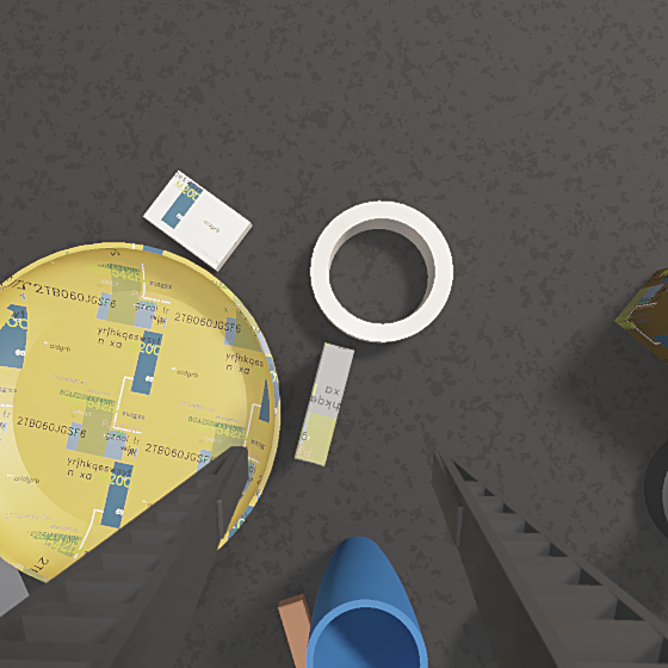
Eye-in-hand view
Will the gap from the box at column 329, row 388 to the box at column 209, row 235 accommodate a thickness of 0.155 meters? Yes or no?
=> no
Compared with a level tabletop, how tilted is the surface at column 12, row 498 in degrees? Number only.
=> 34
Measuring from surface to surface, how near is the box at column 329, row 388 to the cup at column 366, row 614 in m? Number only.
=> 0.066
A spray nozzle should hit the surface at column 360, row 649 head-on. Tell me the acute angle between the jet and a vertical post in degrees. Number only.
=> 84
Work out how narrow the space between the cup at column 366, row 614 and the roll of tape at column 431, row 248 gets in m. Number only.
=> 0.137
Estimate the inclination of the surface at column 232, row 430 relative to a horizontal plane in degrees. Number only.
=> 0
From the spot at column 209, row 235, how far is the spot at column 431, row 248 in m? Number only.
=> 0.164
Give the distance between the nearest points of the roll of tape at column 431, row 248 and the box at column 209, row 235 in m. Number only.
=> 0.055
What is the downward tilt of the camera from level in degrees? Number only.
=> 87
